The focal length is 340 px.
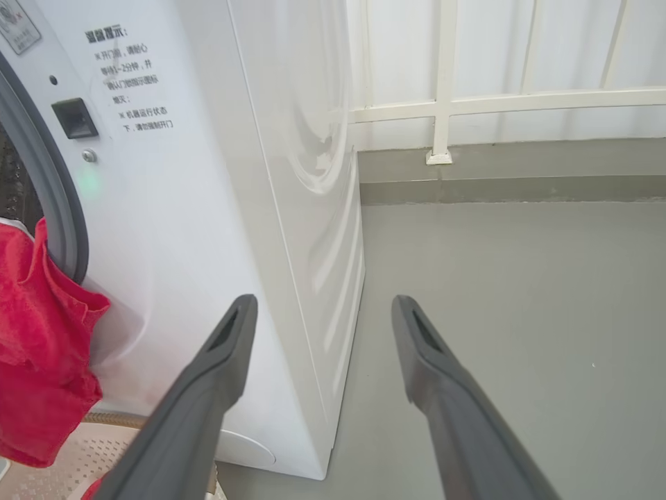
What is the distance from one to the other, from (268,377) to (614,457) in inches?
19.27

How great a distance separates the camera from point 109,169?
0.221 m

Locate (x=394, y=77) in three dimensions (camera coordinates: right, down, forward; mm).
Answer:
(185, -527, 1096)

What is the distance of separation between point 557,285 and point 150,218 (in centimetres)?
79.0

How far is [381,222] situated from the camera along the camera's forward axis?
101.4 cm

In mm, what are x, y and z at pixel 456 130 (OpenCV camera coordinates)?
(418, -403, 1216)

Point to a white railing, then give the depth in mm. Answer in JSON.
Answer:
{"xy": [445, 104], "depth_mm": 1031}

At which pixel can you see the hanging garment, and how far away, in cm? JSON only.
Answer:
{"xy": [9, 313], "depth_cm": 27.6}

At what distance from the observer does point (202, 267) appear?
0.757 feet

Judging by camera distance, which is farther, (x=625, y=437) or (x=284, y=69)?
(x=625, y=437)

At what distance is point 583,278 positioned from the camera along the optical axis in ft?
2.420

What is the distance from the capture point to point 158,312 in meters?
0.270

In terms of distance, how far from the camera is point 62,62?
0.187 metres

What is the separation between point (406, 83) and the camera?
1.097 m

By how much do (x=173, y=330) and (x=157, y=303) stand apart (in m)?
0.031

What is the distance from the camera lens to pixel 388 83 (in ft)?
3.641

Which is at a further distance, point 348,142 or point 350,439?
point 348,142

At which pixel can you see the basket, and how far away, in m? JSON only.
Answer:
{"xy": [78, 458], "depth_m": 0.421}

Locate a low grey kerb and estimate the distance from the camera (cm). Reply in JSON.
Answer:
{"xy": [563, 181], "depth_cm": 96.7}

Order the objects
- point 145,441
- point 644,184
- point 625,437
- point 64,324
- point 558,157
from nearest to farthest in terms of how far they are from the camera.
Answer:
point 145,441, point 64,324, point 625,437, point 644,184, point 558,157

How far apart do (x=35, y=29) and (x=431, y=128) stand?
3.704ft
